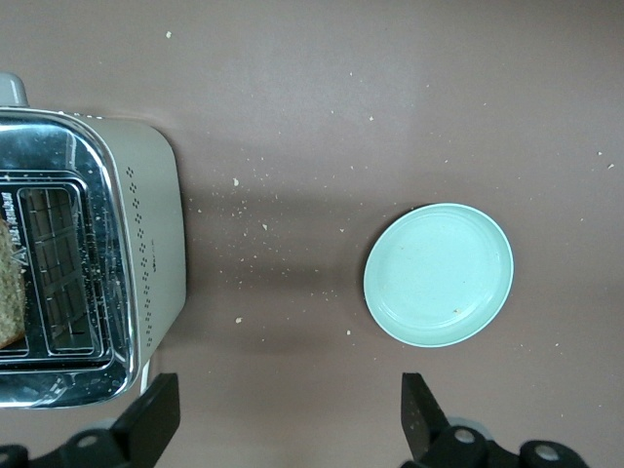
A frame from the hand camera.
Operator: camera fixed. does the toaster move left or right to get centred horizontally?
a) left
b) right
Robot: b) right
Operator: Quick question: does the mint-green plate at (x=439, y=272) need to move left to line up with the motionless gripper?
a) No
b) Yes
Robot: b) Yes
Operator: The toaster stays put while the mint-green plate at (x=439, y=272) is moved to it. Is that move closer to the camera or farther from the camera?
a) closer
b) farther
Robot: a) closer
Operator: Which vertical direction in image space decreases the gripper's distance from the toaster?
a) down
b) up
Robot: b) up
